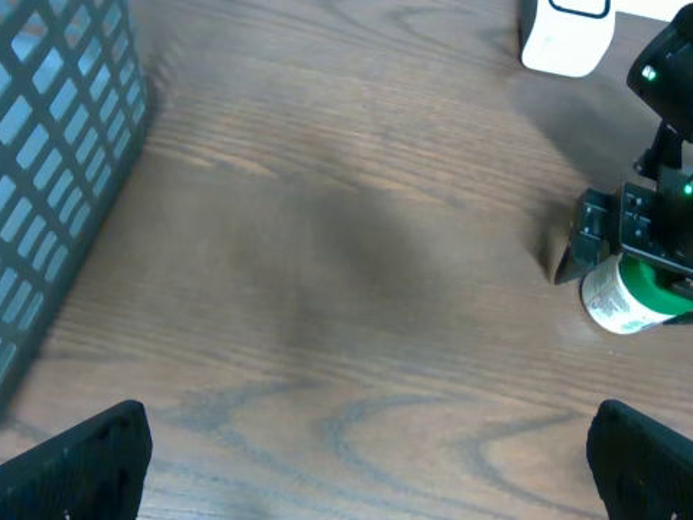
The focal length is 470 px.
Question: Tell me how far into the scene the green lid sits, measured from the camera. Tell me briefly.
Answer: About 34.9 centimetres.

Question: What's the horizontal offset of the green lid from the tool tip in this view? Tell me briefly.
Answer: Close to 20.5 centimetres to the right.

